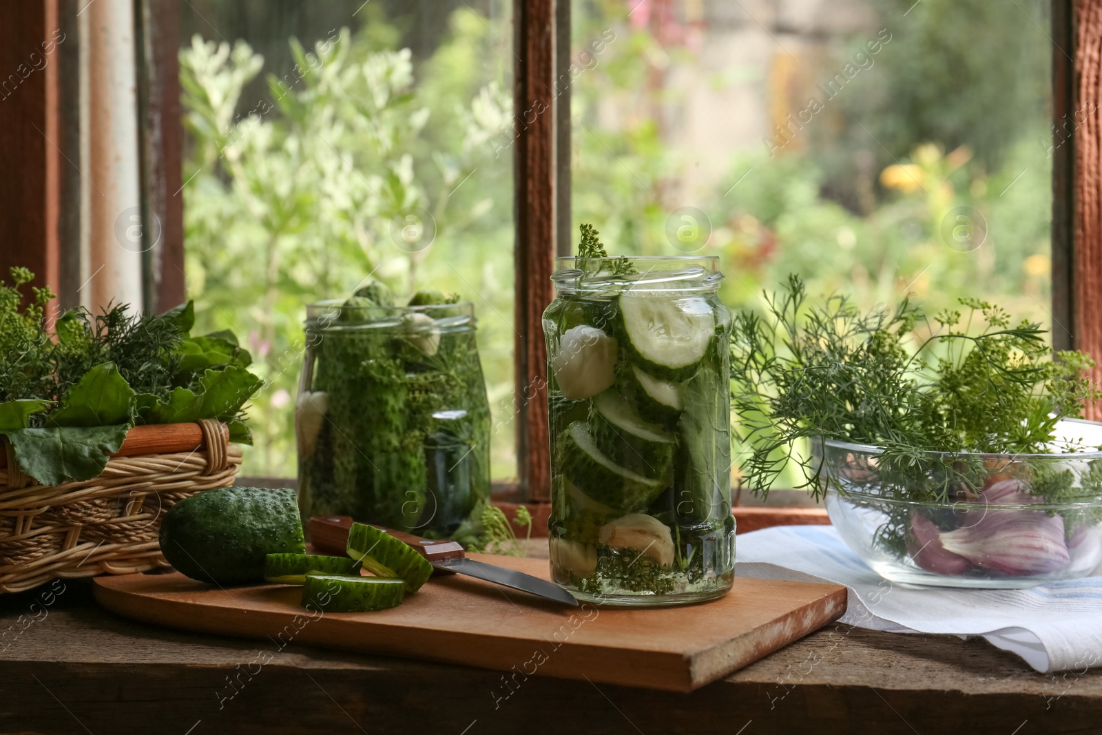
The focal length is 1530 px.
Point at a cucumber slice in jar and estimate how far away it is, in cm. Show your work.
Location: (603, 473)
Edge pixels: (559, 441), (649, 503)
Span in pixels = sqrt((649 - 559)^2 + (503 - 441)^2) = 109 px
Real span: about 5.3 cm
Distance = focal length * real span / span in pixels = 1530 * 5.3 / 109 = 74.4 cm
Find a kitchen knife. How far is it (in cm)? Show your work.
Location: (435, 556)
Edge pixels: (310, 525), (576, 602)
Span in pixels = sqrt((576 - 310)^2 + (602 - 525)^2) = 277 px
Real span: about 14.7 cm
Distance = focal length * real span / span in pixels = 1530 * 14.7 / 277 = 81.2 cm
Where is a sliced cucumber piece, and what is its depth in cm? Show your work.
Location: (352, 593)
Edge pixels: (302, 592), (405, 594)
Span in pixels = sqrt((405 - 302)^2 + (594 - 592)^2) = 103 px
Real span: about 5.0 cm
Distance = focal length * real span / span in pixels = 1530 * 5.0 / 103 = 74.3 cm
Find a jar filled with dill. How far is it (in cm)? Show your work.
Location: (639, 426)
Edge pixels: (633, 258), (646, 602)
Span in pixels = sqrt((646 - 633)^2 + (602 - 258)^2) = 344 px
Real span: about 16.9 cm
Distance = focal length * real span / span in pixels = 1530 * 16.9 / 344 = 75.2 cm
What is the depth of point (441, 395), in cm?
91.4
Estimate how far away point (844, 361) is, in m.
0.858
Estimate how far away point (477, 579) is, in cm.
82.5
